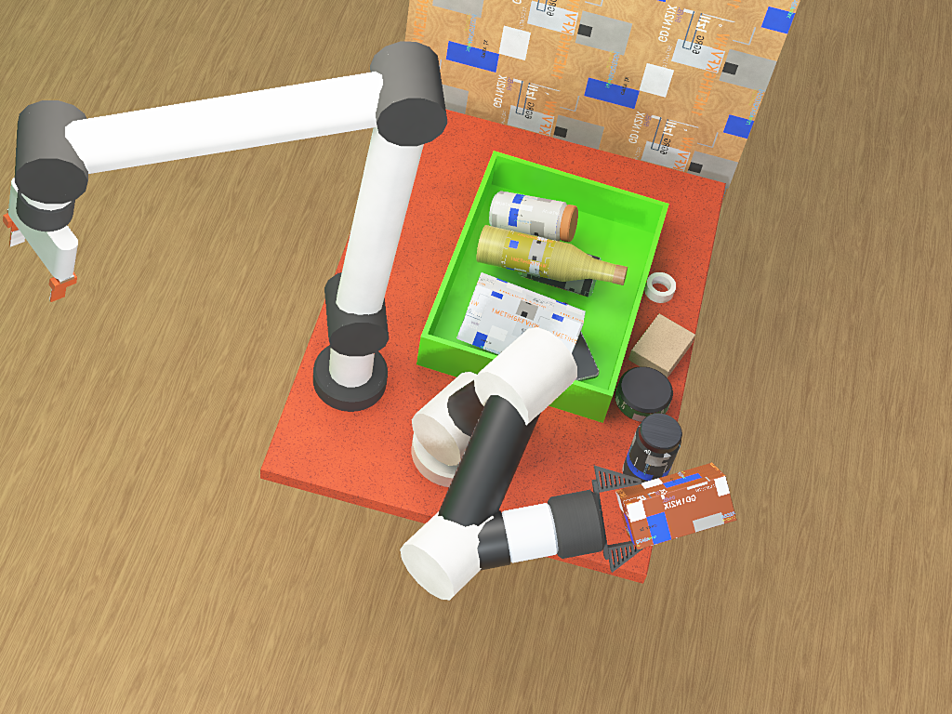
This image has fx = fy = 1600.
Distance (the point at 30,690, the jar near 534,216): 1.4 m
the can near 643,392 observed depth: 2.4 m
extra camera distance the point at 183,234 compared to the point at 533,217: 1.2 m
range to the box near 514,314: 2.4 m
